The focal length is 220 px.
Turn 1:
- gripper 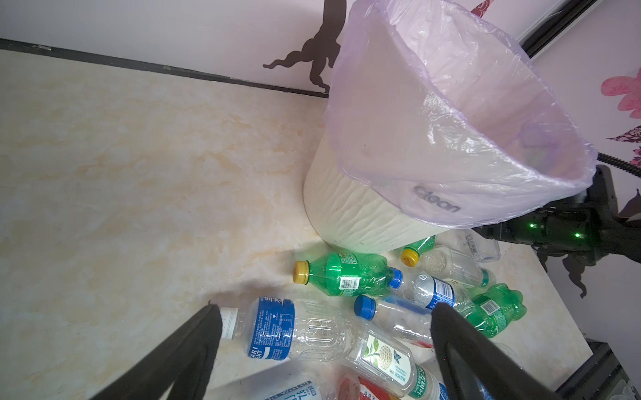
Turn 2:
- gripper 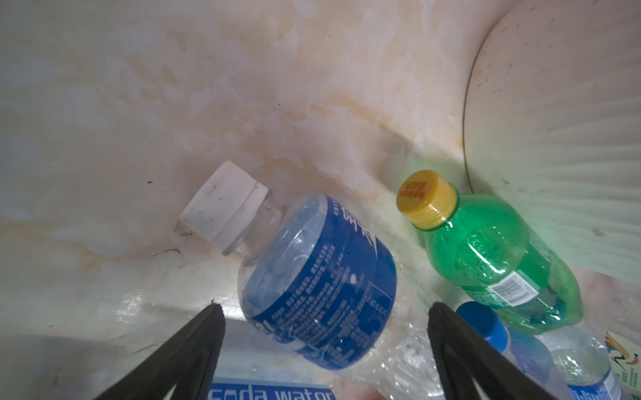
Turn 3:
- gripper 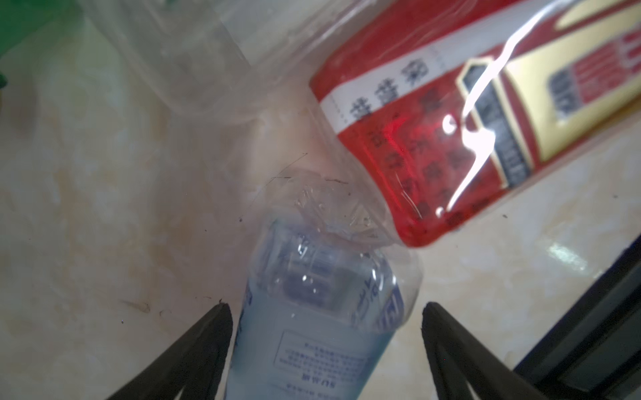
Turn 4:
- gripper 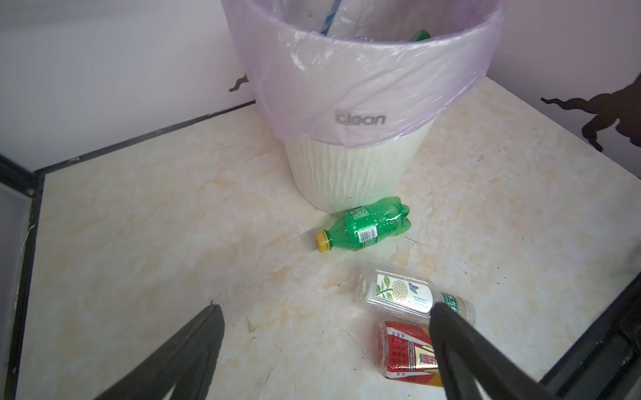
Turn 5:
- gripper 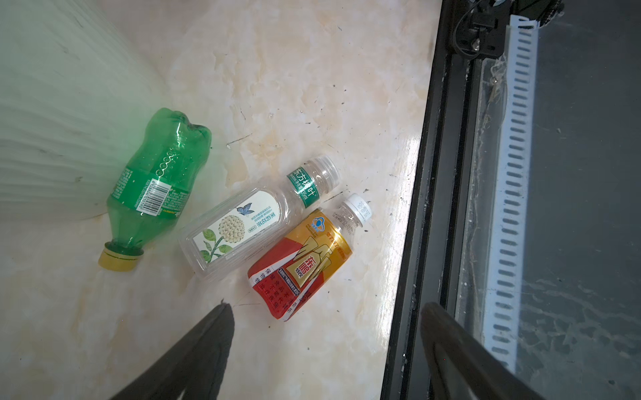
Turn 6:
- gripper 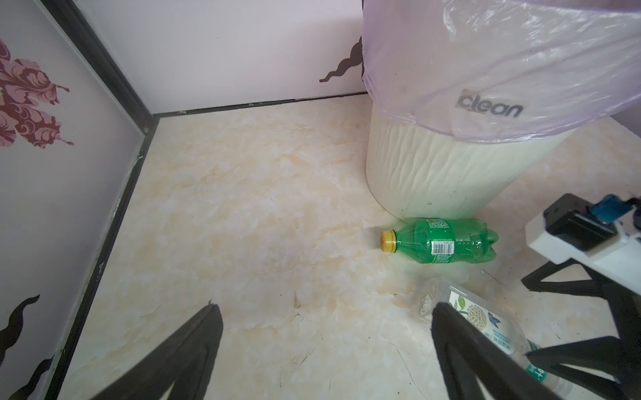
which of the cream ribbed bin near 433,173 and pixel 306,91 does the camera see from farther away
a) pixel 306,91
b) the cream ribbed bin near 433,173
a
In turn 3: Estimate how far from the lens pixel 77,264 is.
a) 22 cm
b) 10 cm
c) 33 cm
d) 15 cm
d
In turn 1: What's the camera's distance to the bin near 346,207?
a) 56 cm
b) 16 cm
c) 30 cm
c
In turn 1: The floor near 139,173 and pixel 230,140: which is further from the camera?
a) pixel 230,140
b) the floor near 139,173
a
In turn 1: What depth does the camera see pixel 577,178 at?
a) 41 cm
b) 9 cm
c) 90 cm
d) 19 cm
d
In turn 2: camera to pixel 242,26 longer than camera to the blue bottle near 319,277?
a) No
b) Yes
b
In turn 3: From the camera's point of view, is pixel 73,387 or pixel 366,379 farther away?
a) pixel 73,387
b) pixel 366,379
a
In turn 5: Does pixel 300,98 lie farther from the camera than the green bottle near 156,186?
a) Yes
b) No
a
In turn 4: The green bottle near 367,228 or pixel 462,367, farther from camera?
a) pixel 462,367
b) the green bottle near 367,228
b
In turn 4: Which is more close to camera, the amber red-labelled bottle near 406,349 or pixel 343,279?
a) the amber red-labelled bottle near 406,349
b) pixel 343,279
a
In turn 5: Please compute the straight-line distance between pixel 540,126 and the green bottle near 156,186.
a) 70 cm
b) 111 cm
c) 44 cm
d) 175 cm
c
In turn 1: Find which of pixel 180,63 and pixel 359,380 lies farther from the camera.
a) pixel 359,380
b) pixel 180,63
b
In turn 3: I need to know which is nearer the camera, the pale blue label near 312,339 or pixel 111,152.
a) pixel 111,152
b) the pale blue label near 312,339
b
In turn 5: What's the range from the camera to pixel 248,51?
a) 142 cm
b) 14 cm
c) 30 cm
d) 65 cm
c
